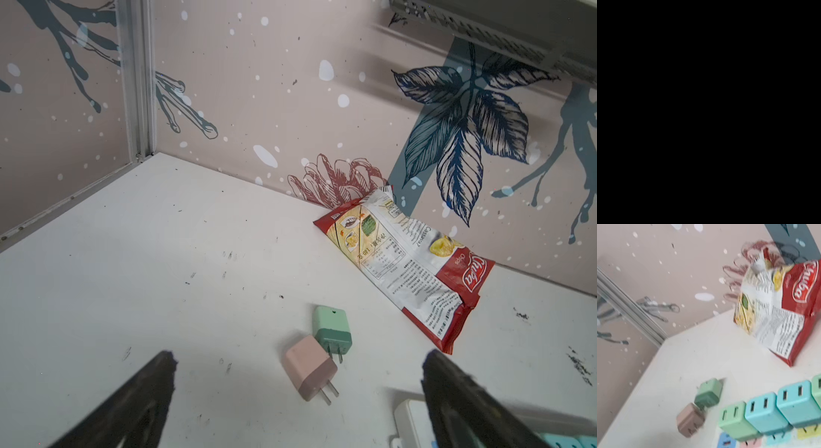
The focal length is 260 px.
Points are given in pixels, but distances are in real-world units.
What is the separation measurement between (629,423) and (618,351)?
28.9cm

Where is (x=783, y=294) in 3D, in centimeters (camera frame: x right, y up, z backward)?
(13.0, 6.7, -43.7)

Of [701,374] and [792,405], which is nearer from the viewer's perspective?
[792,405]

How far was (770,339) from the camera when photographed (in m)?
0.46

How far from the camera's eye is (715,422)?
1.474 feet

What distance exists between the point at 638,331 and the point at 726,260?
0.43 meters

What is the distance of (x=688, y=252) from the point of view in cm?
74.1

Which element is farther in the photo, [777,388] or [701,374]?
[701,374]

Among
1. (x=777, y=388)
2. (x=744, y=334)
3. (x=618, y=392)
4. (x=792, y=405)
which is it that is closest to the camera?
(x=792, y=405)

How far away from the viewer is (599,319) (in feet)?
2.99

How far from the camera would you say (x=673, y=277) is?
82.3 centimetres

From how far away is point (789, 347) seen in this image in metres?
0.41

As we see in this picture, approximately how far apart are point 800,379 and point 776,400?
4.39 inches

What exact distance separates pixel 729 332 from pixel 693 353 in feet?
0.40

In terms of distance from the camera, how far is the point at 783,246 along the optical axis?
61.0cm

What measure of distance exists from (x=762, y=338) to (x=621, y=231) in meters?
0.52

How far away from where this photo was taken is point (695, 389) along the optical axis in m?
0.57

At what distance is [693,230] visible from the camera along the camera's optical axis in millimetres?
694

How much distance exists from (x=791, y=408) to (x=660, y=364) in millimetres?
606

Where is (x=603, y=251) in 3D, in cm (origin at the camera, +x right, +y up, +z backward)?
(-29.2, 22.8, -86.2)

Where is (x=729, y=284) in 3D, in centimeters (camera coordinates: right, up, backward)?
(6.4, 13.5, -75.1)

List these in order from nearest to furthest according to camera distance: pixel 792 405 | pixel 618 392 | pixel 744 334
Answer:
pixel 792 405 < pixel 744 334 < pixel 618 392

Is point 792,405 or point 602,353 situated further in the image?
point 602,353
